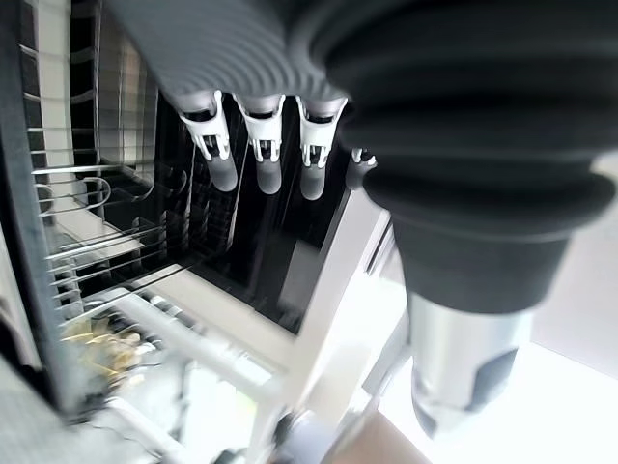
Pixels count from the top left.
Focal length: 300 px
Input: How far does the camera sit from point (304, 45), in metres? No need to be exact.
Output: ~0.07 m
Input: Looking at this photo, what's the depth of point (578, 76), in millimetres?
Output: ~53 mm
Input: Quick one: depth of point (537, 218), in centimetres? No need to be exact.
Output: ~7 cm
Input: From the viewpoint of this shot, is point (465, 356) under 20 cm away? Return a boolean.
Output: true
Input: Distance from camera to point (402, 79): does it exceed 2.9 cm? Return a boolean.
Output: true
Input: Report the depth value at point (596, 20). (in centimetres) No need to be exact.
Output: ~5 cm
